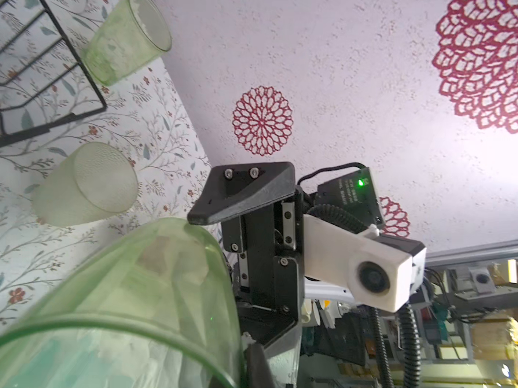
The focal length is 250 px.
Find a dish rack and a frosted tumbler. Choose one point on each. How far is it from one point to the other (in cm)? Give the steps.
Dish rack: at (4, 83), depth ≈ 31.2 cm
Frosted tumbler: at (89, 189), depth ≈ 25.7 cm
Gap across the image ≈ 19.6 cm
Depth gap = 31.2 - 25.7 = 5.5 cm
Total distance = sqrt(gap across the image^2 + depth gap^2) = sqrt(19.6^2 + 5.5^2) = 20.4 cm
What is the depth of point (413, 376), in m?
0.167
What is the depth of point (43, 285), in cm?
30.0
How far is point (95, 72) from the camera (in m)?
0.418
